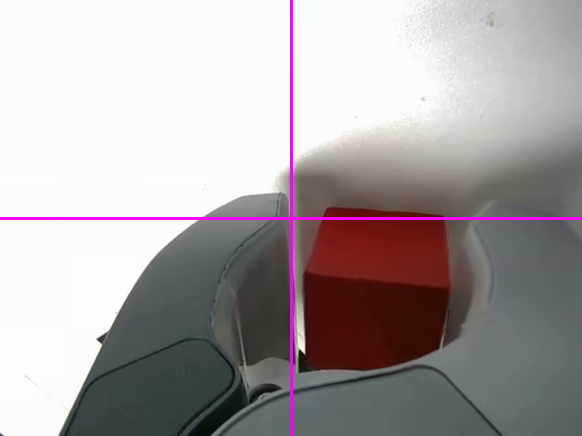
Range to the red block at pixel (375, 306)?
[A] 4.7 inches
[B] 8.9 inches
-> A
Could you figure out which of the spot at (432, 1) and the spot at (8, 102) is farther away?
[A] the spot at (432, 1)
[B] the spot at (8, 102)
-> B
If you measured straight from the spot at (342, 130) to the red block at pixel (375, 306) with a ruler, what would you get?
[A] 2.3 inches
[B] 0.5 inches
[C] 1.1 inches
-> A
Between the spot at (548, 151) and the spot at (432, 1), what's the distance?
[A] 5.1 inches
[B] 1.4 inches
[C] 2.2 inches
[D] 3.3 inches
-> C
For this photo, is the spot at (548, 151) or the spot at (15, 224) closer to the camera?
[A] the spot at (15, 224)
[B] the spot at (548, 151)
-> B
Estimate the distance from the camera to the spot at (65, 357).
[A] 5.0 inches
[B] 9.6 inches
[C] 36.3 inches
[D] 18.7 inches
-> B
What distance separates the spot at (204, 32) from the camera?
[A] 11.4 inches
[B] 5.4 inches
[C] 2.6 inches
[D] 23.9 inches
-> B
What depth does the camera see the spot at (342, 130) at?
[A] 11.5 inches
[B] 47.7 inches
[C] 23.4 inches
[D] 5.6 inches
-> D
